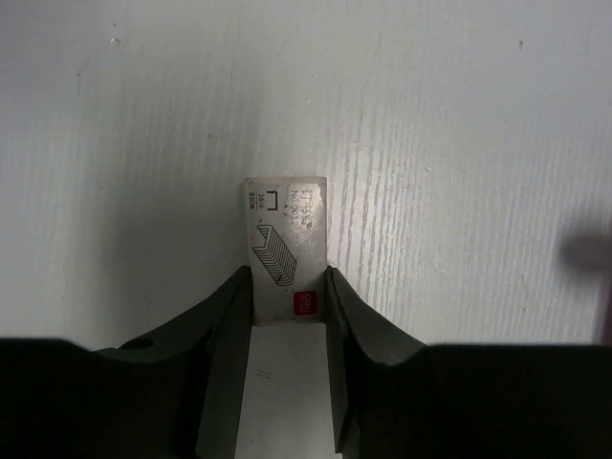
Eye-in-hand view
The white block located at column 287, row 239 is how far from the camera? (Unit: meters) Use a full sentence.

From the viewpoint of this photo, the white block located at column 287, row 239 is 0.136 m away.

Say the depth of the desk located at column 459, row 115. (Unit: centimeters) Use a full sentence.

The z-distance from the camera to the desk located at column 459, row 115 is 15.3 cm.

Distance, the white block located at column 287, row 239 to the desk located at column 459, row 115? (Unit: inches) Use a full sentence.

Measured point to point, the white block located at column 287, row 239 and the desk located at column 459, row 115 are 3.5 in apart.

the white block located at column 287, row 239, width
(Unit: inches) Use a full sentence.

The width of the white block located at column 287, row 239 is 1.1 in.

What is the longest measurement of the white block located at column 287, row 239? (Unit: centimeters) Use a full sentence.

The longest visible dimension of the white block located at column 287, row 239 is 5.2 cm.

